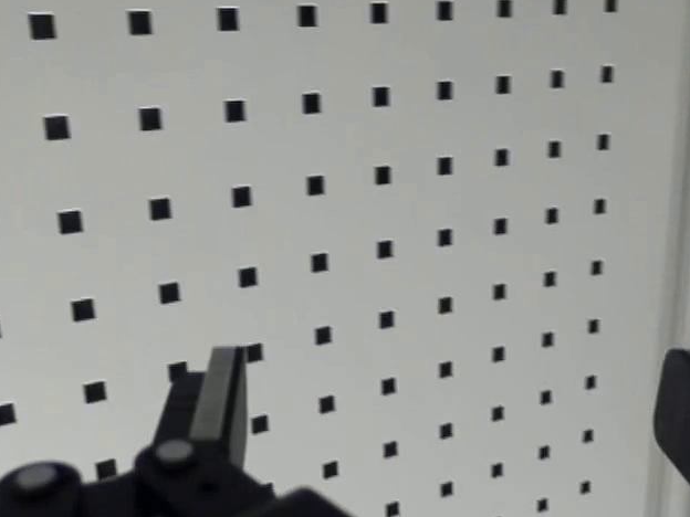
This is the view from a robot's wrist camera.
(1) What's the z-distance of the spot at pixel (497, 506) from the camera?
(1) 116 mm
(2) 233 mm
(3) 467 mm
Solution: (3)
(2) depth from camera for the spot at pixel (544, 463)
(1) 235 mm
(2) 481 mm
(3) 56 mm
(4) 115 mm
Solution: (2)
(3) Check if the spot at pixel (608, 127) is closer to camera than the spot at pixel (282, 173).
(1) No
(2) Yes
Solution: (1)
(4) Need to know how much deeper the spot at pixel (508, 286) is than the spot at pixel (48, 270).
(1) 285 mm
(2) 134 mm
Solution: (2)
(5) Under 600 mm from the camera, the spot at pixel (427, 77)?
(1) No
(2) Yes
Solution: (2)
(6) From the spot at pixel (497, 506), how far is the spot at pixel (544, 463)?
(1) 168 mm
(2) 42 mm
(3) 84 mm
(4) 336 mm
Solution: (2)
